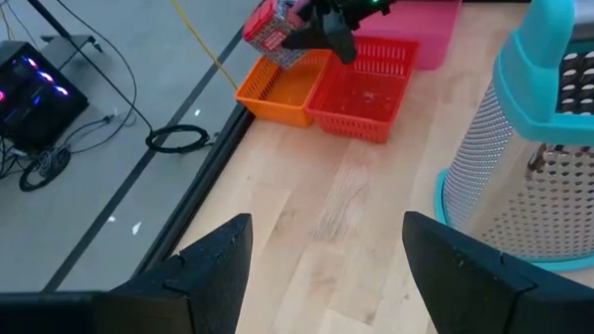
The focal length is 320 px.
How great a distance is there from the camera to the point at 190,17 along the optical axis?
2468 millimetres

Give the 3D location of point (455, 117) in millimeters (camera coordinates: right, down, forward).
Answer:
(204, -64, 415)

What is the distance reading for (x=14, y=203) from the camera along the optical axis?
1776 mm

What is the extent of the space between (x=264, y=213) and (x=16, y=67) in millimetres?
2160

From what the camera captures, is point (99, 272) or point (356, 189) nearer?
point (356, 189)

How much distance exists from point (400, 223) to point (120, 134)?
1928mm

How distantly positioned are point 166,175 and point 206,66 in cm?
82.5

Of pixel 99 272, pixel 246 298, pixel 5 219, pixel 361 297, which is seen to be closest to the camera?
pixel 361 297

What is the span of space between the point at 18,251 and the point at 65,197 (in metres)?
0.322

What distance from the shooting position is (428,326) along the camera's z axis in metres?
0.296

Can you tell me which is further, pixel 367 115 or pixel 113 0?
pixel 113 0

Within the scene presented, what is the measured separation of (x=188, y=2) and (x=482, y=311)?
3037 mm

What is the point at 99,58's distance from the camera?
2.448 m

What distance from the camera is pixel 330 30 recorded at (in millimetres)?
358

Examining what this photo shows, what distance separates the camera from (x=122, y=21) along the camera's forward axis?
270.3 centimetres

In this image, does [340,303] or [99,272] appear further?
[99,272]

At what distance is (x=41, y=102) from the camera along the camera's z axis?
1.924 meters

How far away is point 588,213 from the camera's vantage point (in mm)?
232

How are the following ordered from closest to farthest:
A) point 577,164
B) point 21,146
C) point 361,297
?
point 577,164 → point 361,297 → point 21,146

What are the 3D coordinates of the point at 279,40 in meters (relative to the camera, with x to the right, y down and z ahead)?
(-0.025, -0.174, 0.441)

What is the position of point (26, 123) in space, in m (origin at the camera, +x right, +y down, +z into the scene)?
(-1.601, -0.256, 1.877)

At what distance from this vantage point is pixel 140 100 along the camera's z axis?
2.022m

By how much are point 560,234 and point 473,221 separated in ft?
0.205
